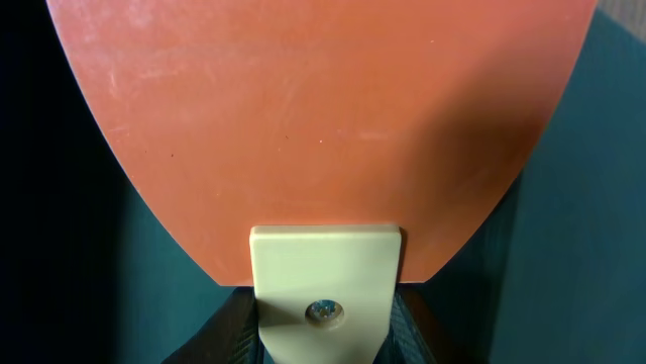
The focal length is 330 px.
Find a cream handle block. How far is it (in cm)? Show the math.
Pixel: (328, 262)
Edges: (256, 295), (393, 293)
Span in the image = √((393 − 256)² + (295 − 293)²) = 137 px
True span ≈ 3.2 cm
Depth = focal length × true span / span in the image = 330 × 3.2 / 137 = 7.7 cm
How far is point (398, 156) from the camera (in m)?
0.066
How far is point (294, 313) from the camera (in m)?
0.079
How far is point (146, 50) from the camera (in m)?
0.057
